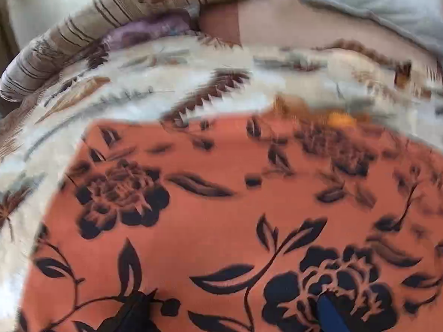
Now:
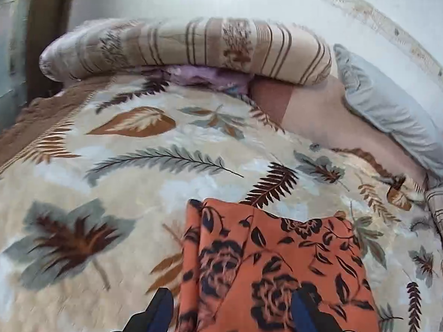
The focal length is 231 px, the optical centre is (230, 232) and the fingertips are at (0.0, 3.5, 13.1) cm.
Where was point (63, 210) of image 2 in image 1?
[1, 191]
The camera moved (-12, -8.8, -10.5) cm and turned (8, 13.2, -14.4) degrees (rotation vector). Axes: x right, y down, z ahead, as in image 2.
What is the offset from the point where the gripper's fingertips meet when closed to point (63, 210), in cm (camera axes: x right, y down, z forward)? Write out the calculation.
In image 1: (1, 191)
Lens distortion: too large to triangulate
Depth ≈ 23.3 cm
Right of the camera ≈ -20.9 cm
Down from the camera ≈ -2.7 cm
From the fingertips = (right, down, depth) - fingertips = (-20.9, -2.7, 23.3) - (0.0, 3.5, 13.1) = (-20.9, -6.2, 10.2) cm
If I closed now, would that point be between the fingertips? no
